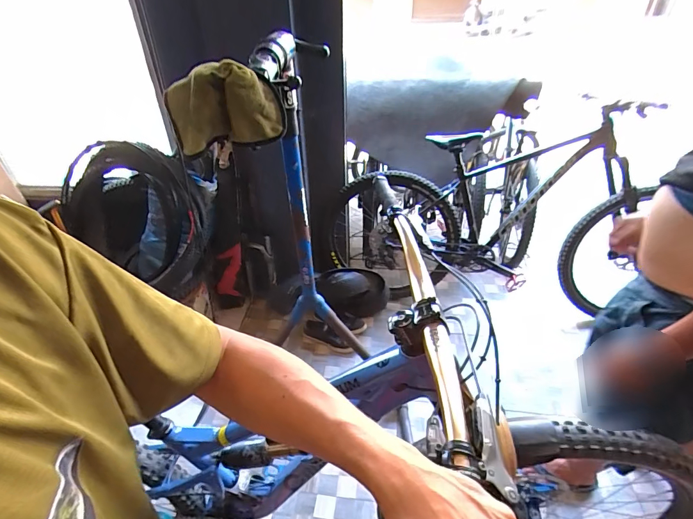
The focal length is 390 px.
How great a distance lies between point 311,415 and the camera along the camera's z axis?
32.8cm

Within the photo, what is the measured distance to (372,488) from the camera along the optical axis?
0.942ft

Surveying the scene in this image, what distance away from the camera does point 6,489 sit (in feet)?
0.56

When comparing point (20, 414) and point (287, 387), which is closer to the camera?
point (20, 414)

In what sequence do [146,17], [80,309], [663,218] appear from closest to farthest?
1. [80,309]
2. [663,218]
3. [146,17]

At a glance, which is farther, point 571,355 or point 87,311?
point 571,355

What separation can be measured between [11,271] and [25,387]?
0.196ft

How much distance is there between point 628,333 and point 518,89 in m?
1.56

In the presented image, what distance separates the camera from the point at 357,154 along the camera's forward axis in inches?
105.64

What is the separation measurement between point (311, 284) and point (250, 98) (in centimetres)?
71.3

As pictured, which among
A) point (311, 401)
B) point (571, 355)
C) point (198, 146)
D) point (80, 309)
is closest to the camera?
point (80, 309)

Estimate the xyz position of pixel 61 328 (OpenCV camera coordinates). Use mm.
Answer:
(-163, 39, 220)

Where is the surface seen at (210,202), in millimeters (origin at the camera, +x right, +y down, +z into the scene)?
(-616, -255, 1738)

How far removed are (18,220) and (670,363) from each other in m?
0.93

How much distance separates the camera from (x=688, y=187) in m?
0.68

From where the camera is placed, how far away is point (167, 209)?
5.361ft

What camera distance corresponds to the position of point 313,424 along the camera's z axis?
323 mm

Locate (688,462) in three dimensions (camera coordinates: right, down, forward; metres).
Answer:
(0.630, 0.375, 0.710)

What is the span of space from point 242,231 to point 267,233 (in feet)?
0.46

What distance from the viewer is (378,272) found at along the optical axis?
79.86 inches

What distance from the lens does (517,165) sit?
2226 millimetres

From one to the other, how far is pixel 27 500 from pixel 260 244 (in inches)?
66.85
